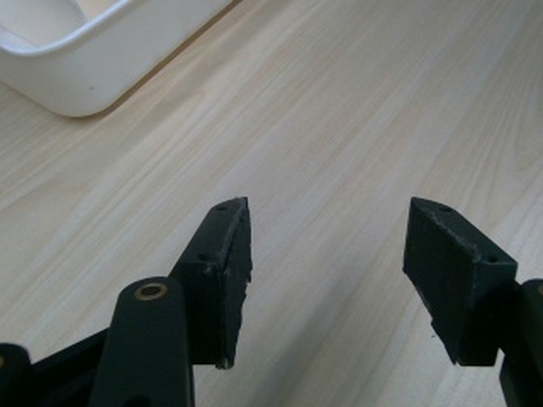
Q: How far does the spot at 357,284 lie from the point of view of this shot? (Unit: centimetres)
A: around 15.4 centimetres
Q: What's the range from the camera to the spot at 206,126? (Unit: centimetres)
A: around 20.2 centimetres
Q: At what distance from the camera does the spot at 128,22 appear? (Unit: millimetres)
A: around 182 millimetres
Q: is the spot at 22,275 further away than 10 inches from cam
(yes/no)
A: no
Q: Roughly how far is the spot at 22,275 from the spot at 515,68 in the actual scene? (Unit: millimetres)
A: around 284 millimetres
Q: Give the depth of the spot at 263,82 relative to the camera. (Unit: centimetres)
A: around 21.7 centimetres
